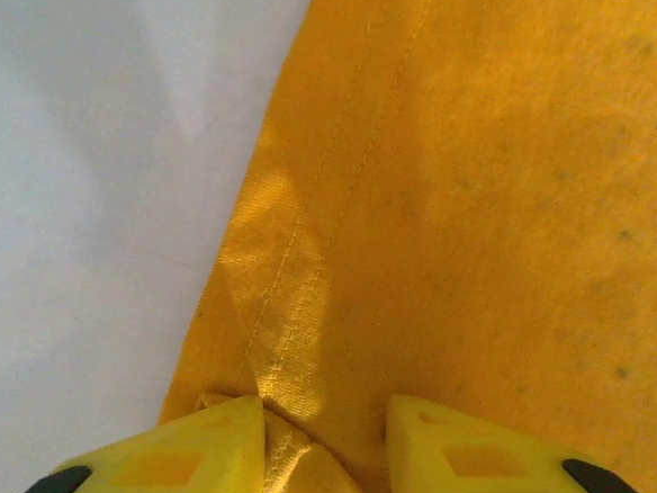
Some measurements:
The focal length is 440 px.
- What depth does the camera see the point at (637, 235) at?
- 0.085 m.
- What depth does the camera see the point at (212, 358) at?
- 0.093 m.
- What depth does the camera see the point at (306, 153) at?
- 0.086 m.
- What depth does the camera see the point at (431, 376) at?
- 0.090 m.
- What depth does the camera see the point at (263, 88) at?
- 0.087 m.
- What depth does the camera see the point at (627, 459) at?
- 0.091 m.
